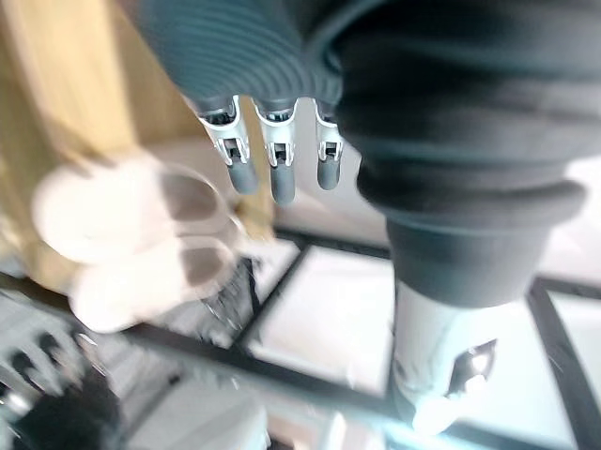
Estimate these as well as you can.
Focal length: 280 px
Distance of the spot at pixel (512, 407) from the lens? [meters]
0.268 meters
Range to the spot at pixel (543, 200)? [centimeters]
4.8 centimeters
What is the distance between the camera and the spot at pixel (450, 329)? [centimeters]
6.4 centimeters
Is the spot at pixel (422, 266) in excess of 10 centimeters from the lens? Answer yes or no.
no
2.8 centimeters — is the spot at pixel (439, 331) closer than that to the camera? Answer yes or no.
no
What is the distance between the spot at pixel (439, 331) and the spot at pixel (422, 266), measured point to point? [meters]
0.015 meters
